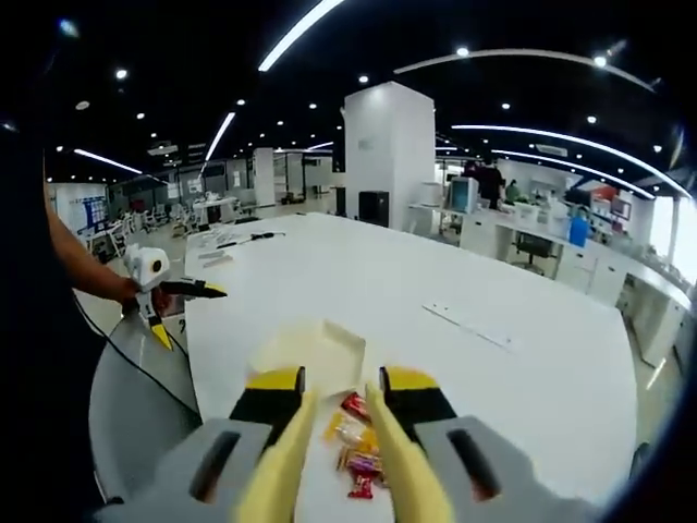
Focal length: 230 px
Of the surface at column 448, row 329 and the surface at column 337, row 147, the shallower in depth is the surface at column 448, row 329.
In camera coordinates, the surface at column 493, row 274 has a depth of 30.3 in.
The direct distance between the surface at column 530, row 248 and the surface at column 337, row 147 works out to 139.7 in.
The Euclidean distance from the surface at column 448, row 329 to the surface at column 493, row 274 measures 18.0 in.
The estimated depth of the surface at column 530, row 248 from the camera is 90.3 in.
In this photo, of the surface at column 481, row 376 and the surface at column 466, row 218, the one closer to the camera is the surface at column 481, row 376.
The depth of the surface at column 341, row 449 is 9.7 in.
